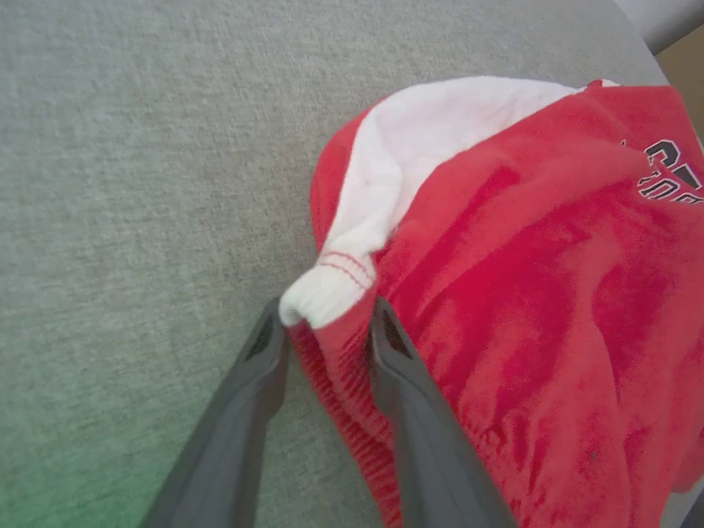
Of the two, pixel (599,372) and the red ribbed waistband at (343,410), the farther is pixel (599,372).
As the crow flies, pixel (649,330) to the red ribbed waistband at (343,410) is 14.4 cm.
The picture puts pixel (449,312) at a depth of 12.1 cm.
Measured from the camera, pixel (663,194) is 19.0 cm away.
The direct distance between pixel (599,372) and pixel (663,194) works out to 12.1 cm.
